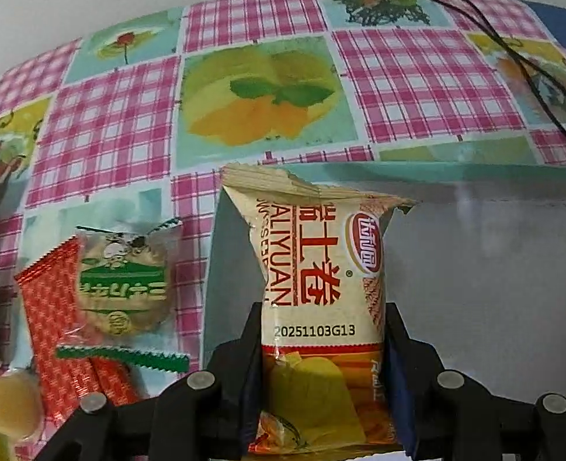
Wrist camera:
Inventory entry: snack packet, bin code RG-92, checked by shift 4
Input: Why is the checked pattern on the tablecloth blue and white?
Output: The checks on the tablecloth are actually pink and white, not blue and white.
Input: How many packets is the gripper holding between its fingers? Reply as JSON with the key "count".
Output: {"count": 1}
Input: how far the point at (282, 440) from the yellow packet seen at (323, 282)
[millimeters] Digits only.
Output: 47
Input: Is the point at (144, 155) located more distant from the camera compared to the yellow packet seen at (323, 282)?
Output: yes
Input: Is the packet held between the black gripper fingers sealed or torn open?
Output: It looks sealed.
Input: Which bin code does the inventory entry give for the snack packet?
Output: The bin code given for the snack packet is RG-92.
